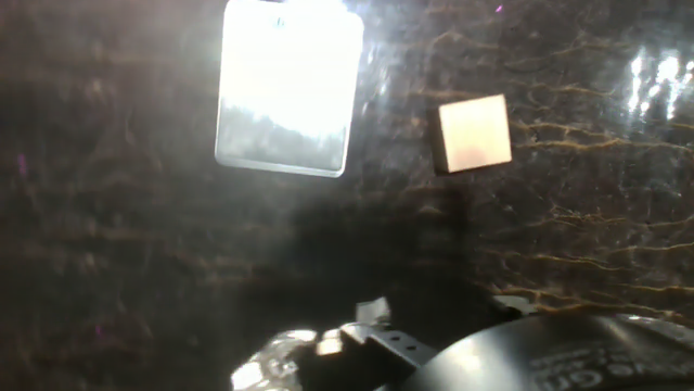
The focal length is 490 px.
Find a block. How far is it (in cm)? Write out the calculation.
Location: (471, 137)
Opposite edges: (434, 140), (508, 127)
Span in the image = √((508 − 434)² + (140 − 127)²) = 75 px
Actual span ≈ 5.5 cm
Depth = focal length × actual span ÷ span in the image = 490 × 5.5 ÷ 75 = 35.9 cm
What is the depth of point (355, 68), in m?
0.398
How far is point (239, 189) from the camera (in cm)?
41.0
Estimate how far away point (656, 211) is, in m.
0.437
